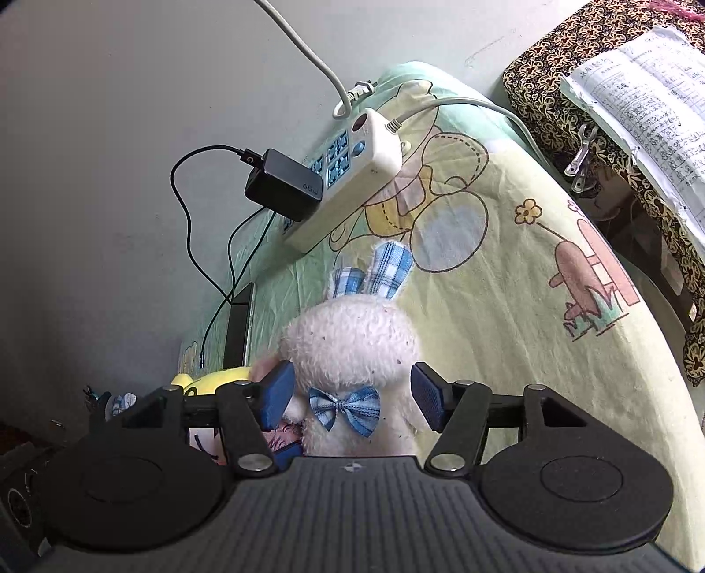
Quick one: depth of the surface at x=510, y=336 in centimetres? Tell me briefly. Close to 15.6 cm.
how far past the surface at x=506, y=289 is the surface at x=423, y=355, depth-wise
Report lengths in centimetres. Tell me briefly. Around 2.9 cm deeper.
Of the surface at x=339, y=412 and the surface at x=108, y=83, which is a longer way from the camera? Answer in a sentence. I'd go with the surface at x=108, y=83.
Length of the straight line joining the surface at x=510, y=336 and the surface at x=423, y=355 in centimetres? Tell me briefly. About 5.8 cm, straight-line.
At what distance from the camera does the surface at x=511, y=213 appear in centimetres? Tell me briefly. 17.8 cm or so.
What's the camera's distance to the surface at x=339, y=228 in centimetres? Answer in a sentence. I'd estimate 32.4 cm.
